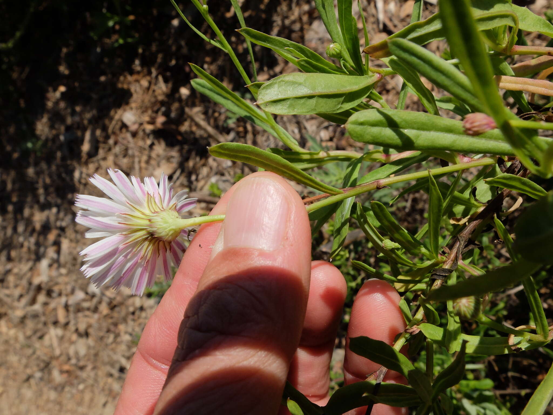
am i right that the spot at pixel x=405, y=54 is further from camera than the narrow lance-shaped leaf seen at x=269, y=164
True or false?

False

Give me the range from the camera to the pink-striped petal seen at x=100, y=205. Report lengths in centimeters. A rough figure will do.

12cm

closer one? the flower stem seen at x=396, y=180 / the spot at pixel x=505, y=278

The spot at pixel x=505, y=278

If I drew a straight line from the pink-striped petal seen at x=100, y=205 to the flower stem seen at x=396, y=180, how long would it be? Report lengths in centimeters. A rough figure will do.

7cm

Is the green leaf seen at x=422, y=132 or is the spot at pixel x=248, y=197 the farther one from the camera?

The spot at pixel x=248, y=197

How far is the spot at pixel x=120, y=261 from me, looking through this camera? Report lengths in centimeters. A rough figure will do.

12cm

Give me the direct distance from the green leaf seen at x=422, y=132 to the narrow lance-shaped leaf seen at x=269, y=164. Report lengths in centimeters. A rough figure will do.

3cm

